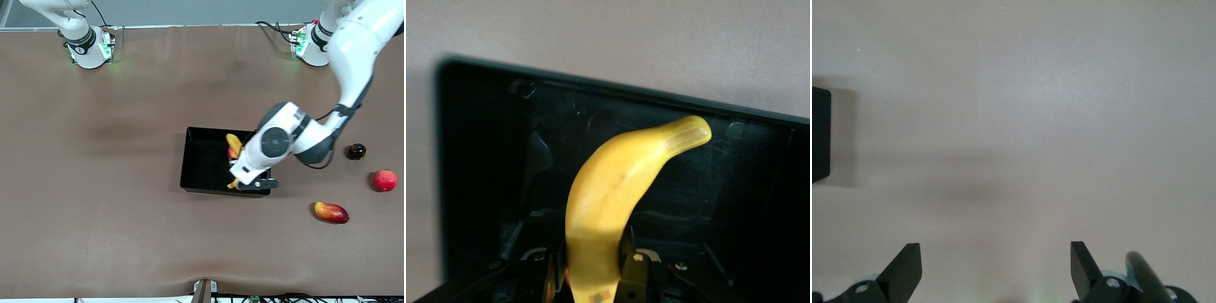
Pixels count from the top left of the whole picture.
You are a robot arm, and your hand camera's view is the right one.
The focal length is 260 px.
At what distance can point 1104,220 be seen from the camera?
26.48 inches

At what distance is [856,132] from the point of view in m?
0.643

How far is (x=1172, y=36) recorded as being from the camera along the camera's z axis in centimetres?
60.6

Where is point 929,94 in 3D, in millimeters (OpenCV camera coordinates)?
(-208, -140, 629)

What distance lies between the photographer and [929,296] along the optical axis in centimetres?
70.9

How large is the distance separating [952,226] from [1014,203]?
0.584 ft

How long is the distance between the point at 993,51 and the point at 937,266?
0.587 meters

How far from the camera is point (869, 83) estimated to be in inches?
24.62

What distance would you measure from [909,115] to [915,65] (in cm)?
12.1

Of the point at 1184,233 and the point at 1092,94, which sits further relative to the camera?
the point at 1184,233

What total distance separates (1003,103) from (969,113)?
0.085 meters

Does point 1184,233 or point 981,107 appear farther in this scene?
point 1184,233

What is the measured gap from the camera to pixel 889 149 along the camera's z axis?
25.55 inches

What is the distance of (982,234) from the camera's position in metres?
0.681

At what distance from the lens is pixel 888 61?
0.618 metres

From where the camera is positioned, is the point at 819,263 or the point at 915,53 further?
the point at 819,263

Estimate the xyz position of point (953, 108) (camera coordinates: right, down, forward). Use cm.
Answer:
(-15.0, -10.8, 63.3)

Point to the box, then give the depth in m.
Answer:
(814, 136), 0.570 m
